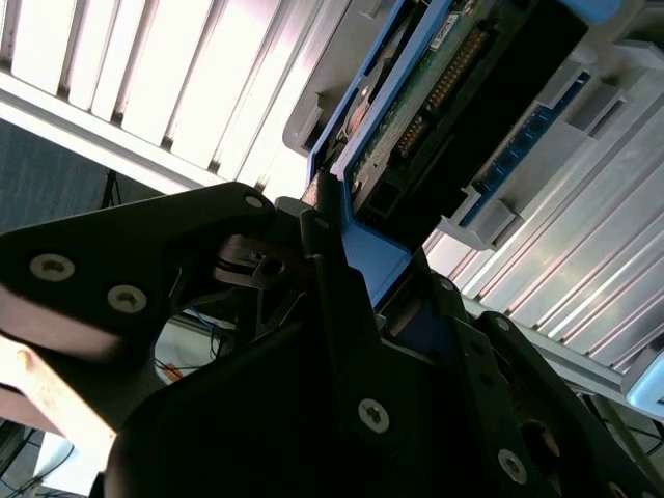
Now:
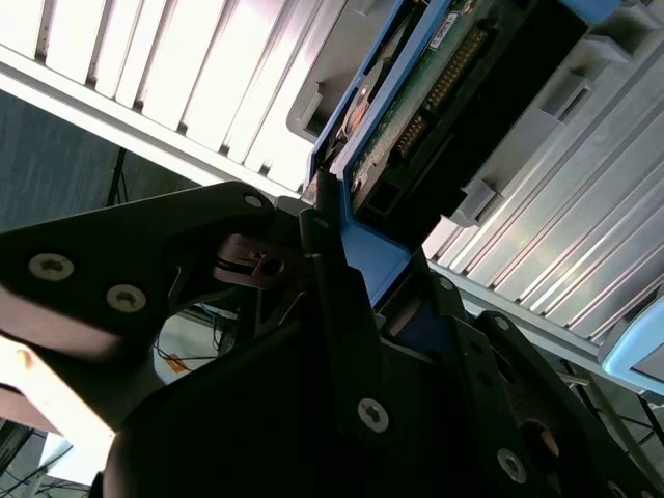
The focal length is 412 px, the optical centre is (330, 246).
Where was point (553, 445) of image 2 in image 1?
on the gripper
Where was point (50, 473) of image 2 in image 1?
[45, 483]
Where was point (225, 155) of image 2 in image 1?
[215, 172]
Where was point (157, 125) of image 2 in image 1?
[138, 139]
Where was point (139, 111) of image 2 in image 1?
[118, 124]
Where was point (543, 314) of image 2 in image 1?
[561, 341]
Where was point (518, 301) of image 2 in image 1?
[535, 327]
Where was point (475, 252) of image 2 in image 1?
[490, 276]
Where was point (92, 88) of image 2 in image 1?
[65, 99]
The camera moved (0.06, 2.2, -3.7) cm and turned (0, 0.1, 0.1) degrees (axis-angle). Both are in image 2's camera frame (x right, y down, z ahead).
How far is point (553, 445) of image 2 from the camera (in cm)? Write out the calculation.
Same point in image 1: it moves with the camera, so can't triangulate
Depth by eye ~ 9.5 cm
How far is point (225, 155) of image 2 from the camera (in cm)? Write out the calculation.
Same point in image 1: (215, 172)
Lens distortion: small
Without the rotation = (215, 172) rotated by (0, -0.1, -0.1) degrees = (214, 172)
Shift in y = 172 - 155 = 17 px
Pixels from centre = 172 - 246 = -74 px
Depth = (focal length * move down - pixels from centre * move ahead) / shift = (412 * 2.2 - (-74) * (-3.7)) / 17 = (906.4 - 273.8) / 17 = 632.6 / 17 = 37.2 cm
